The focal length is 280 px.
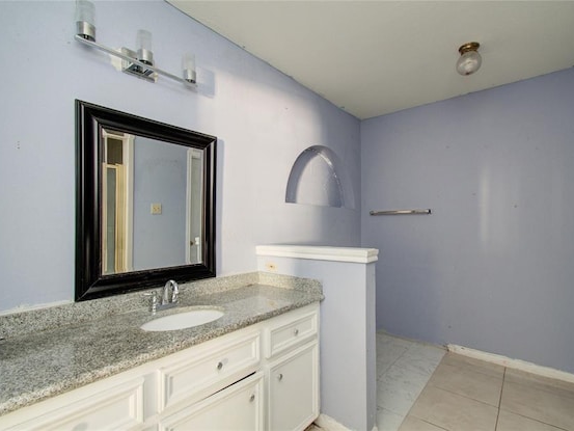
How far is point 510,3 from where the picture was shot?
152cm

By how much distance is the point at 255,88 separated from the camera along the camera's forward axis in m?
2.05

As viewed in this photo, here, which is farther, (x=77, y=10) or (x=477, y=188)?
(x=477, y=188)

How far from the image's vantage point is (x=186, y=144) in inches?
63.9

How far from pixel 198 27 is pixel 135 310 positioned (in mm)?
1630

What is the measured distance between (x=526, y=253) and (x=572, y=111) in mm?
1153

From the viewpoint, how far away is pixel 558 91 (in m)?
2.18

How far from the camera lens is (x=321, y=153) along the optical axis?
288 cm

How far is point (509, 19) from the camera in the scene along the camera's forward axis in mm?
1641

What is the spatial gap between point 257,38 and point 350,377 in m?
2.17

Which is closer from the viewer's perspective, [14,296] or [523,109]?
[14,296]

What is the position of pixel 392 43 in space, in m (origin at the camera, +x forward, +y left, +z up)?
(1.89, -0.71, 1.16)

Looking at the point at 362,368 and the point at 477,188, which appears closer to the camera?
the point at 362,368

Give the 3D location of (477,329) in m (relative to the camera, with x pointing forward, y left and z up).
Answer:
(2.51, -1.73, -1.03)

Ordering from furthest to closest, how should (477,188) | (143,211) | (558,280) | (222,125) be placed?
(477,188), (558,280), (222,125), (143,211)

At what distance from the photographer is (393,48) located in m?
1.94

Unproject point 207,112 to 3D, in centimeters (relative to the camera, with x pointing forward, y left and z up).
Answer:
(174, 48, 62)

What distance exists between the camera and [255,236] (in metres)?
2.03

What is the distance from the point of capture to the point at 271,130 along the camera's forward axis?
2154 millimetres

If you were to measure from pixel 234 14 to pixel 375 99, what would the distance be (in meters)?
1.61

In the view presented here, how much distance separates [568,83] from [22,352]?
3.59 m

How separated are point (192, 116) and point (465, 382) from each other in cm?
271

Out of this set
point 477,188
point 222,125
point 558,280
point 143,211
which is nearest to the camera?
point 143,211
